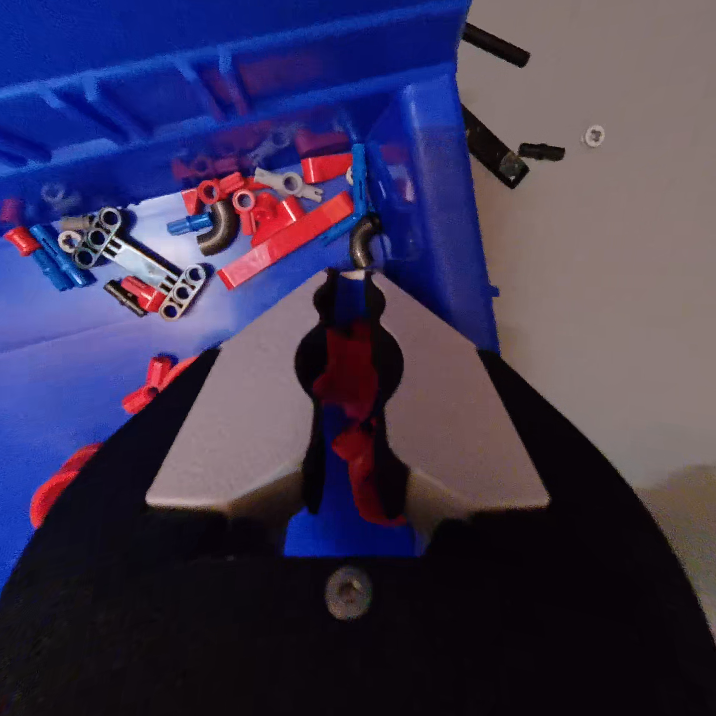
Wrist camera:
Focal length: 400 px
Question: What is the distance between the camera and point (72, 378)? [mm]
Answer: 152

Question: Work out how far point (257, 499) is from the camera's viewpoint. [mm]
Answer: 68

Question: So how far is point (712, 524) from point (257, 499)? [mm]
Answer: 244

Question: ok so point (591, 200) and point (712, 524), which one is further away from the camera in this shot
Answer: point (712, 524)

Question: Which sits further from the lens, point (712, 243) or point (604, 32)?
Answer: point (712, 243)

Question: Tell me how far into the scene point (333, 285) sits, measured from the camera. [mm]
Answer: 129

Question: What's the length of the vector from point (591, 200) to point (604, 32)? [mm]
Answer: 59

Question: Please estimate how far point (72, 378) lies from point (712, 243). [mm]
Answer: 261

